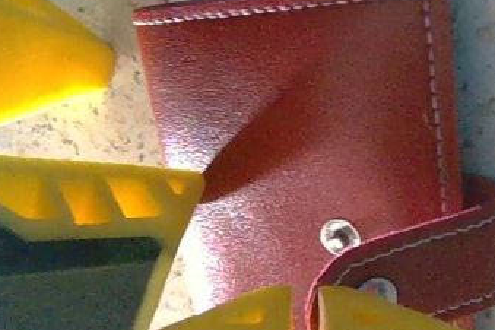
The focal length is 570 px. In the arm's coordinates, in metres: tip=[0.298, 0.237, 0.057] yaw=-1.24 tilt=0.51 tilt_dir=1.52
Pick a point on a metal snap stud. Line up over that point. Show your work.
Metal snap stud: pixel (339, 234)
Going straight down, the gripper lands at: (338, 272)
Error right in the image ≈ -0.007 m
Error up in the image ≈ -0.002 m
Image right, in the arm's axes = (cos(yaw), sin(yaw)) = (cos(-1.24), sin(-1.24)) = (0.325, -0.946)
Image up, in the arm's axes = (-sin(yaw), cos(yaw)) = (0.946, 0.325)
Move = error right × image right + error up × image up = -0.007 × (0.325, -0.946) + (-0.002) × (0.946, 0.325) = (-0.004, 0.006) m
New position = tip + move = (0.298, 0.237) + (-0.004, 0.006) = (0.294, 0.243) m
Distance to move = √((-0.004)² + 0.006²) = 0.007 m
Lined up before moving (within 0.02 m)? 0.007 < 0.02, so yes
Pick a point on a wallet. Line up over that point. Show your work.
Wallet: pixel (305, 98)
Going straight down, the gripper lands at: (338, 272)
Error right in the image ≈ -0.014 m
Error up in the image ≈ 0.028 m
Image right, in the arm's axes = (cos(yaw), sin(yaw)) = (cos(-1.24), sin(-1.24)) = (0.325, -0.946)
Image up, in the arm's axes = (-sin(yaw), cos(yaw)) = (0.946, 0.325)
Move = error right × image right + error up × image up = -0.014 × (0.325, -0.946) + 0.028 × (0.946, 0.325) = (0.022, 0.022) m
New position = tip + move = (0.298, 0.237) + (0.022, 0.022) = (0.320, 0.259) m
Distance to move = √(0.022² + 0.022²) = 0.031 m
Lined up before moving (within 0.02 m)? 0.031 ≥ 0.02, so no
